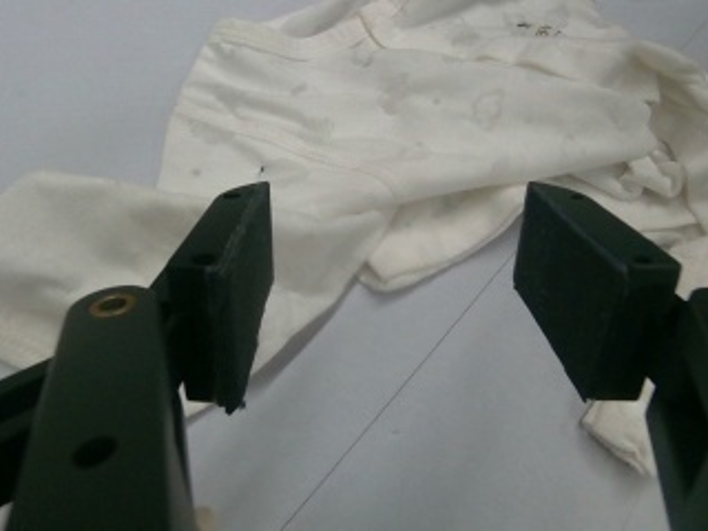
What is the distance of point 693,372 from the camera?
0.07 metres

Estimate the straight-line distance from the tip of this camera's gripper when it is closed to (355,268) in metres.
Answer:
0.08

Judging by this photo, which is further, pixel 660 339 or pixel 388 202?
pixel 388 202

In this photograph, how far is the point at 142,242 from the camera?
6.92 inches

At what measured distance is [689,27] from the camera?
0.31 m

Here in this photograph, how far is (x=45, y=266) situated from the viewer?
0.17m

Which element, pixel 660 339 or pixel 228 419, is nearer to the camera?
pixel 660 339

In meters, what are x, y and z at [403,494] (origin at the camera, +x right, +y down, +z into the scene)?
(0.017, 0.077, 0.159)

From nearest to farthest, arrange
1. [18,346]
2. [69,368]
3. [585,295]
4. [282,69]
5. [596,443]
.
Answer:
[69,368] < [585,295] < [18,346] < [596,443] < [282,69]

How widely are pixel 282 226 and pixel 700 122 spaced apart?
0.20 m

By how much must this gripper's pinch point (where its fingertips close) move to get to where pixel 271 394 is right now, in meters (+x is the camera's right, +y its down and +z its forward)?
(-0.035, 0.049, 0.057)

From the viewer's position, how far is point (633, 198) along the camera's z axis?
23.0 cm

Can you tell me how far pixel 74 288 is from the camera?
16.6 cm

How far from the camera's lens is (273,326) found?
17.4cm

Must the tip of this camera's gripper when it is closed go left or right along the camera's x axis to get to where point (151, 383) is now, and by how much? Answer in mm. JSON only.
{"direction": "left", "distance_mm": 33}

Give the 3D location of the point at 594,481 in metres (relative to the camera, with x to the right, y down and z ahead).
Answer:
(0.089, 0.080, 0.174)

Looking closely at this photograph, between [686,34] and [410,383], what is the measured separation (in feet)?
1.01

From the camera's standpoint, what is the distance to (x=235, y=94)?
0.21m

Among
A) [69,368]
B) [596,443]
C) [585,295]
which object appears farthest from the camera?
[596,443]

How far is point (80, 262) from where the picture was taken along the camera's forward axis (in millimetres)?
170

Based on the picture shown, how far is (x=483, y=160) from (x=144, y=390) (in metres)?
0.17

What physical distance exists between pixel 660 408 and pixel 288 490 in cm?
11.5

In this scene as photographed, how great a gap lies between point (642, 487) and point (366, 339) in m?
0.12

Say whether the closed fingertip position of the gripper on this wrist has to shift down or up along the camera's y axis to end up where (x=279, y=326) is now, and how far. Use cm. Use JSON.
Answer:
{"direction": "down", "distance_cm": 2.7}

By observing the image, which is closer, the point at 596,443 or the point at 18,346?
the point at 18,346

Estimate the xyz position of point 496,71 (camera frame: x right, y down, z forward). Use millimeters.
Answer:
(63, -86, 211)

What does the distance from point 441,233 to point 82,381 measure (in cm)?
16.2
